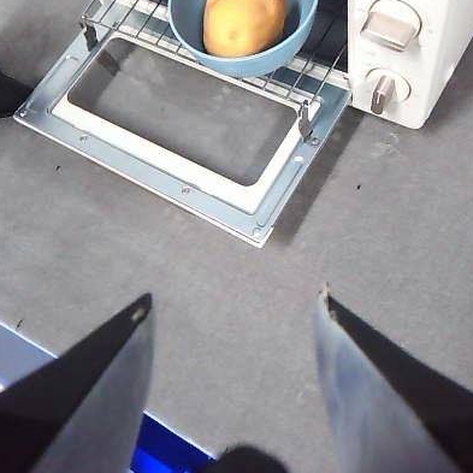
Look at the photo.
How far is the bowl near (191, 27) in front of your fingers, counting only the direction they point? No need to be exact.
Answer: approx. 37 cm
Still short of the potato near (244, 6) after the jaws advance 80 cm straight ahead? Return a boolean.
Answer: false
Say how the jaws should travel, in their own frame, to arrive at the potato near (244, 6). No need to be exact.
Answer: right by 1 cm, up by 6 cm, forward by 32 cm
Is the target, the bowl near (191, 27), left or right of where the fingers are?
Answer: left
